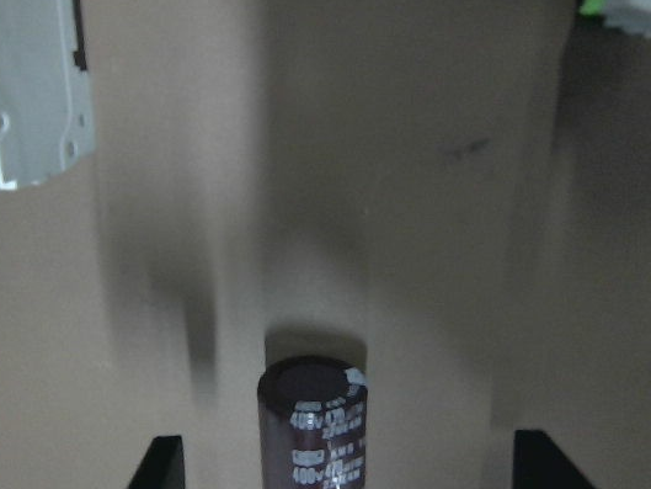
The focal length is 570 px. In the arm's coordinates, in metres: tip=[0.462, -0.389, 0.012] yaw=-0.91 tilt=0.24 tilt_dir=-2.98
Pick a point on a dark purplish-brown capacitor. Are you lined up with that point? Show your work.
Dark purplish-brown capacitor: at (311, 396)
Where the gripper would land: (344, 449)
Offset right in the picture: about -0.008 m
Offset up in the picture: about 0.023 m
Picture right, in the arm's axes = (cos(yaw), sin(yaw)) = (cos(-0.91), sin(-0.91)) = (0.614, -0.790)
Picture up, in the arm's axes = (-sin(yaw), cos(yaw)) = (0.790, 0.614)
Move = offset right * picture right + offset up * picture up = -0.008 * (0.614, -0.790) + 0.023 * (0.790, 0.614) = (0.013, 0.020) m
New position = tip + move = (0.462, -0.389) + (0.013, 0.020) = (0.475, -0.369) m
Length of the move = sqrt(0.013^2 + 0.020^2) = 0.024 m
Lined up (within 0.02 m)? 0.024 >= 0.02, so no
